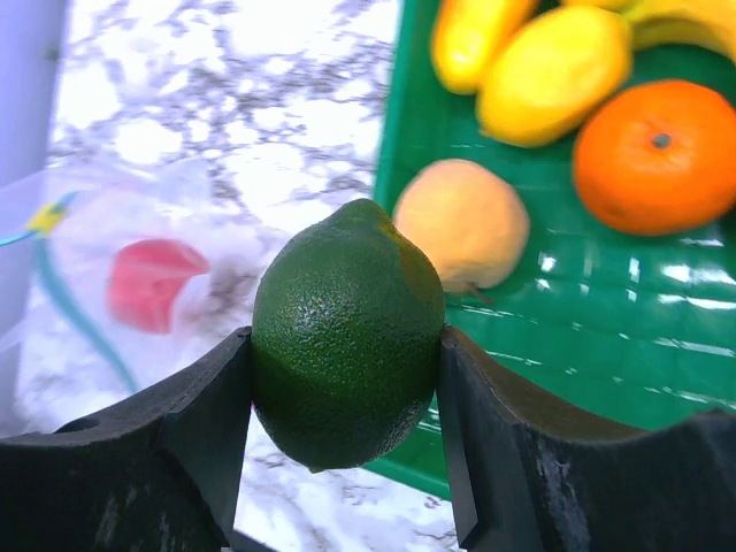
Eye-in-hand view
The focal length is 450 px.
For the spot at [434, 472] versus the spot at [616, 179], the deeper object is the spot at [434, 472].
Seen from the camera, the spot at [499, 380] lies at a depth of 0.095 m.
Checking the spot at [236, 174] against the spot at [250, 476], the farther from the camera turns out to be the spot at [236, 174].
